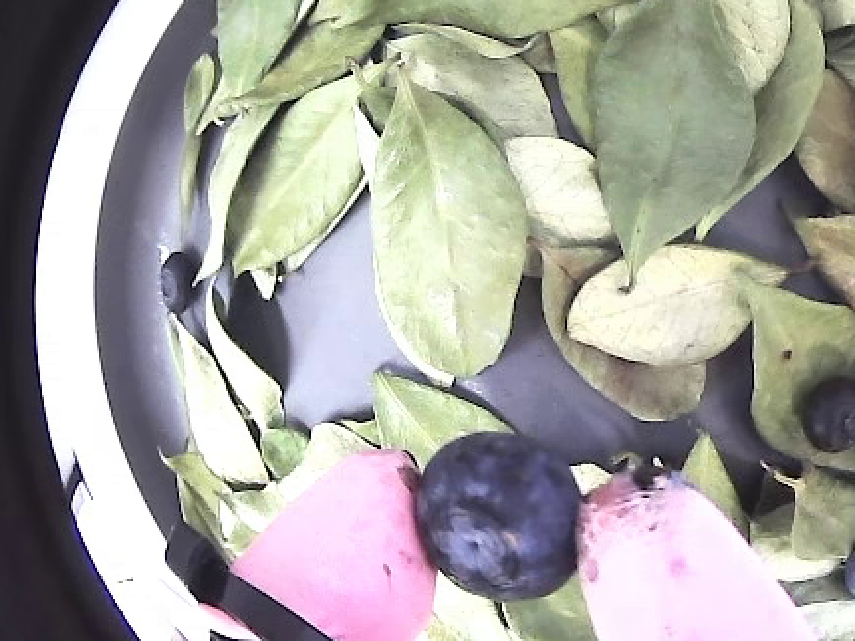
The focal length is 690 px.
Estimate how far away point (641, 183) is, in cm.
13.7
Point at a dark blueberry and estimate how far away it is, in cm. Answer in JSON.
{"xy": [840, 403], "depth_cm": 13.8}
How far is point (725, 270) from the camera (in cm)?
13.9
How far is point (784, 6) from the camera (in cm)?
13.4
